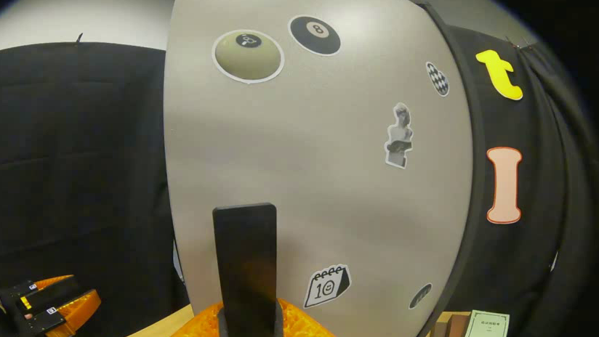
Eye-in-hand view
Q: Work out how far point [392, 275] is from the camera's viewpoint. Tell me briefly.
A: Seen from the camera, point [392, 275] lies at a depth of 0.182 m.
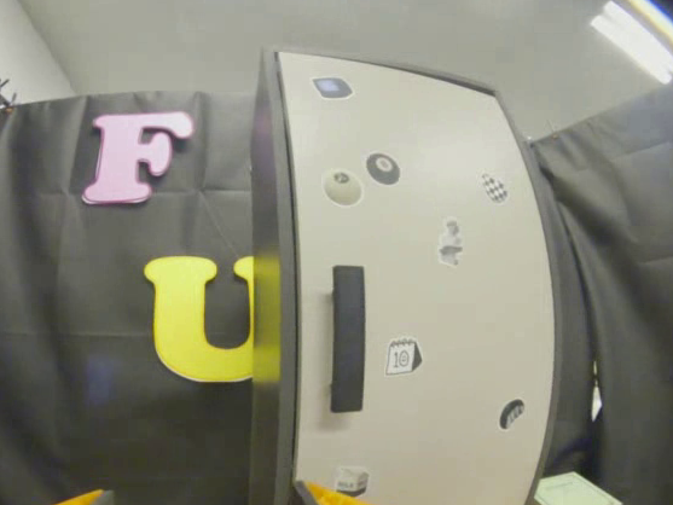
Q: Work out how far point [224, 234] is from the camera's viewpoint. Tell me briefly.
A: Seen from the camera, point [224, 234] lies at a depth of 0.941 m.
